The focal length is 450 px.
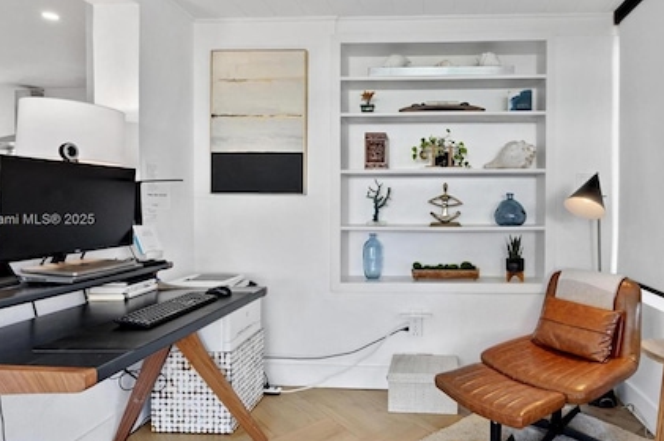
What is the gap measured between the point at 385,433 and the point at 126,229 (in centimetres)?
167

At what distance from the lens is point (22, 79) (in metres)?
2.19

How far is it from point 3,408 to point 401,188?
235 centimetres

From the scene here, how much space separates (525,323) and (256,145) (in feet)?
6.99

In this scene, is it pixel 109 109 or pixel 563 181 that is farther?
pixel 563 181

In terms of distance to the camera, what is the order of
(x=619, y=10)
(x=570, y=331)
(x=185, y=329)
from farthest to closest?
(x=619, y=10)
(x=570, y=331)
(x=185, y=329)

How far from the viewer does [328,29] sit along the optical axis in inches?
119

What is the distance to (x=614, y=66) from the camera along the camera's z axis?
2675 millimetres

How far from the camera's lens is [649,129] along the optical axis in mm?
2277

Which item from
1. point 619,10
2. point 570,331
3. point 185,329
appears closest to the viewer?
point 185,329

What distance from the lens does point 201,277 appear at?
2878mm

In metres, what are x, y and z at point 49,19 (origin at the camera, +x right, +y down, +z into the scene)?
(-1.42, -1.03, 2.57)

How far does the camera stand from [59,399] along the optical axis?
219cm

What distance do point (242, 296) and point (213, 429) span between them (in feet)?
2.54

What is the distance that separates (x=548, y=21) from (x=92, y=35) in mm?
2649

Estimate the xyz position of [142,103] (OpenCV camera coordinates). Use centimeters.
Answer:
(-100, -64, 264)

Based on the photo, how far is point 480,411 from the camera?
1.83 metres

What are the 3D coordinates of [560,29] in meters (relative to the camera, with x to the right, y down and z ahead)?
(1.48, -1.24, 2.74)

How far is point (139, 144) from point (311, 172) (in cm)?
100

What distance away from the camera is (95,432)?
238 centimetres

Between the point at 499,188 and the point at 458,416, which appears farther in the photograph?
the point at 499,188

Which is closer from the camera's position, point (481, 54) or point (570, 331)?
point (570, 331)

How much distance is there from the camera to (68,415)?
224 centimetres
